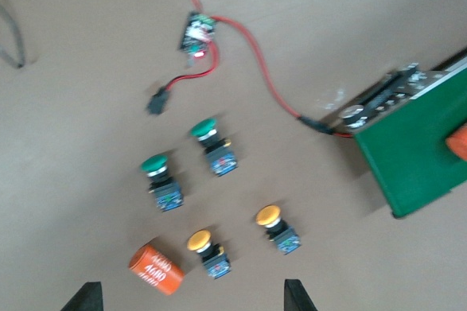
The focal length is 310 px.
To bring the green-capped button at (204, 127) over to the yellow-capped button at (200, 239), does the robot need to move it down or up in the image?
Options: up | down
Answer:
down
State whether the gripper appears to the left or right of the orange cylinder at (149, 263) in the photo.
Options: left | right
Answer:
right
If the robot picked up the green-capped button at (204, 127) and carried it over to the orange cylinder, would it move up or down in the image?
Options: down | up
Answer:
down
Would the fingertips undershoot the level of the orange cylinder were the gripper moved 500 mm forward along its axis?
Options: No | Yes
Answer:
No
